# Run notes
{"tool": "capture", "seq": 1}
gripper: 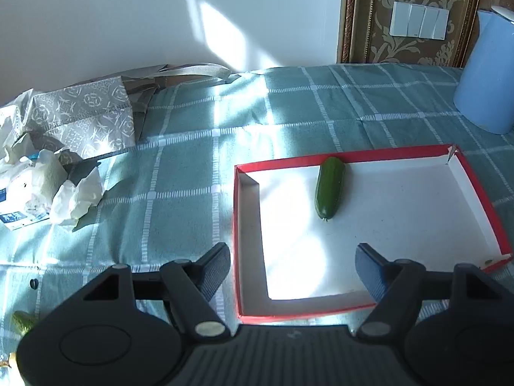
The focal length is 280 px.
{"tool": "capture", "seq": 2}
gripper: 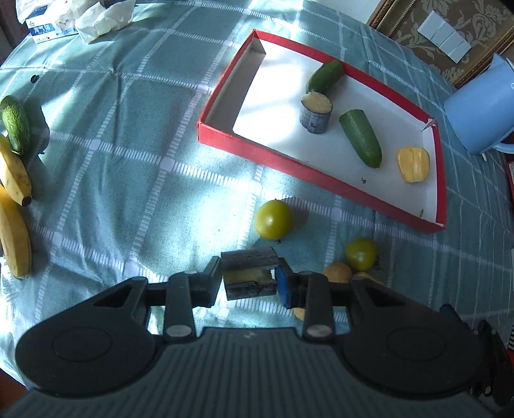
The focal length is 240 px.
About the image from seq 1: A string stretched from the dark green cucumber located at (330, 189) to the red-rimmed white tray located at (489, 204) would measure 213 mm.
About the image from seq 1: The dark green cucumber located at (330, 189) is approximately 31 mm in width.
